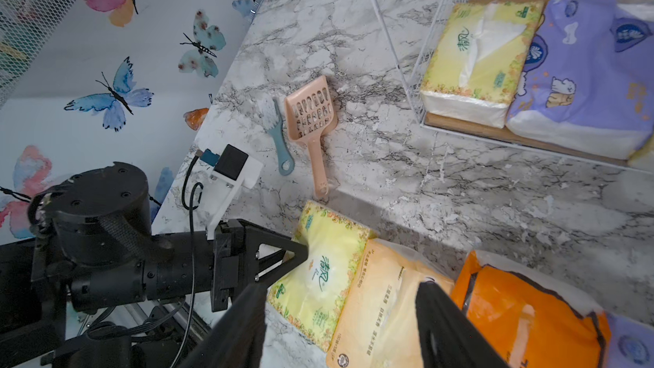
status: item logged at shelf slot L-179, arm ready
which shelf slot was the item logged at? slot L-179
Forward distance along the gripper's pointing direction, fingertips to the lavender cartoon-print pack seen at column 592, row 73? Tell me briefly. 18 centimetres in the pointing direction.
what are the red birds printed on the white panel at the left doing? they're butterflies, not birds
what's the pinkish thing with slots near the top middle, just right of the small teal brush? a slotted scoop
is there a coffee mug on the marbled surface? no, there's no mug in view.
